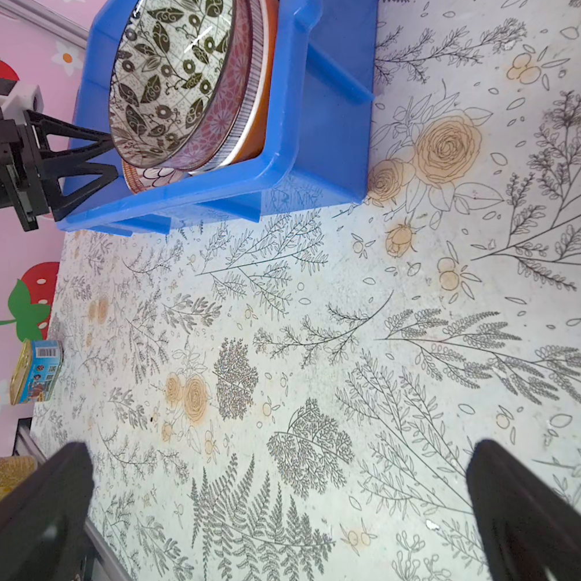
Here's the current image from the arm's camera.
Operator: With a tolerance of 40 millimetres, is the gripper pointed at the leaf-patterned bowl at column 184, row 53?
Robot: no
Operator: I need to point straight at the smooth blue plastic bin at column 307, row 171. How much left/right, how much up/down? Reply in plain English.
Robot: 18 millimetres to the right and 24 millimetres up, then it's aligned.
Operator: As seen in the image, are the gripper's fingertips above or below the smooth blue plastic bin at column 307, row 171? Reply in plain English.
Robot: The gripper's fingertips appear below the smooth blue plastic bin at column 307, row 171 in the image.
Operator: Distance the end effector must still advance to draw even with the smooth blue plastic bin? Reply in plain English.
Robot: 146 millimetres more.
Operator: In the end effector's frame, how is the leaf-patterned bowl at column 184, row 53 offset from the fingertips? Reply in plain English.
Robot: The fingertips will meet the leaf-patterned bowl at column 184, row 53 after a gripper-frame move of 63 millimetres to the left, 76 millimetres up and 236 millimetres forward.
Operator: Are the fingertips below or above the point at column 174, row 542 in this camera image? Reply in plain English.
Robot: In the camera image, the fingertips are above the point at column 174, row 542.
